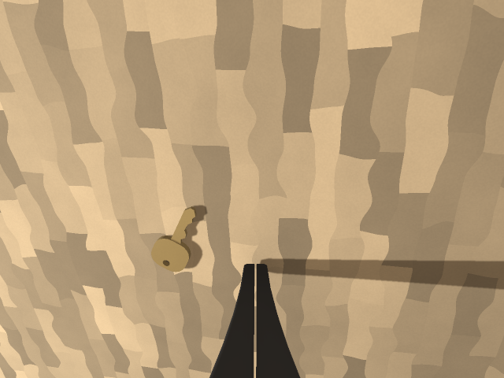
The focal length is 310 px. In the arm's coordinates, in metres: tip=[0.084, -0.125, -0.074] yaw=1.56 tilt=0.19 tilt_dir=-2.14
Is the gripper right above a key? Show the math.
Key: pixel (174, 245)
Going straight down, the gripper lands at: (256, 265)
Gap right in the picture: about -0.042 m
Gap up in the picture: about 0.010 m
Picture right, in the arm's axes = (cos(yaw), sin(yaw)) = (cos(1.56), sin(1.56)) = (0.011, 1.000)
Picture up, in the arm's axes = (-sin(yaw), cos(yaw)) = (-1.000, 0.011)
Move = gap right * picture right + gap up * picture up = -0.042 * (0.011, 1.000) + 0.010 * (-1.000, 0.011) = (-0.010, -0.042) m
Goal = tip + move = (0.084, -0.125) + (-0.010, -0.042) = (0.074, -0.167) m
Length of the move = sqrt((-0.010)^2 + (-0.042)^2) = 0.043 m
Lined up (within 0.02 m)? 0.043 >= 0.02, so no
